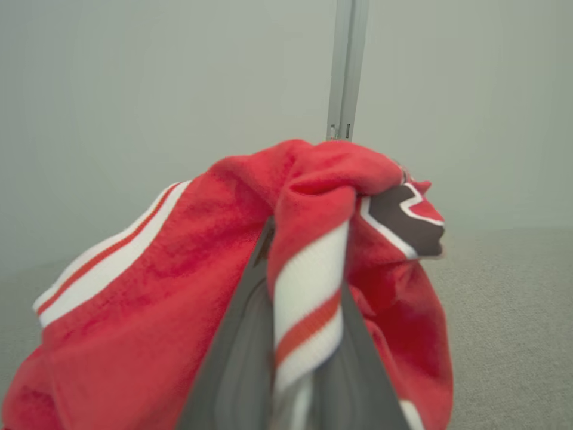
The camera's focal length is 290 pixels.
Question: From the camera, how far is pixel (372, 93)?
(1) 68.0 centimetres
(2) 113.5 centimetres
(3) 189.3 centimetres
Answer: (1) 68.0 centimetres

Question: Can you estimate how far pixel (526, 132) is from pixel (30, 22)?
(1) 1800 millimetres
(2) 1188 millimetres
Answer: (2) 1188 millimetres

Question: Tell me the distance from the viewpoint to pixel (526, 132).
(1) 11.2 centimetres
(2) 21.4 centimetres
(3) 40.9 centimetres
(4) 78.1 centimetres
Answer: (4) 78.1 centimetres

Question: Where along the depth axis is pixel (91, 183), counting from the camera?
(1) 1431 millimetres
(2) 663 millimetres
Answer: (2) 663 millimetres

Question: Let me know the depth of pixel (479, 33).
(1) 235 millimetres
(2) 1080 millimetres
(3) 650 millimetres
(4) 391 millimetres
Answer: (3) 650 millimetres

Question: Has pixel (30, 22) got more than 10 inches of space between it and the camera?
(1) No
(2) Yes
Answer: (2) Yes

